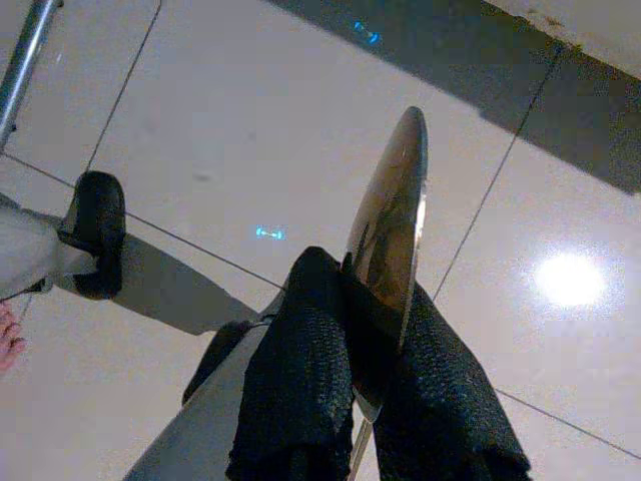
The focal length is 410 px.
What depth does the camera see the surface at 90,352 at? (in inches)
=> That's 24.7 in.
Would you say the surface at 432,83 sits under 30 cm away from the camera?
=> no
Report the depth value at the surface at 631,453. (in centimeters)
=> That's 60.4 cm.
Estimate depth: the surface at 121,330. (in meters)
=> 0.625 m, roughly.
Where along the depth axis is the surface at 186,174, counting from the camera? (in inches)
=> It's about 23.5 in away.
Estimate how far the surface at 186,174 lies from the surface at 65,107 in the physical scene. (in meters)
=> ~0.208 m
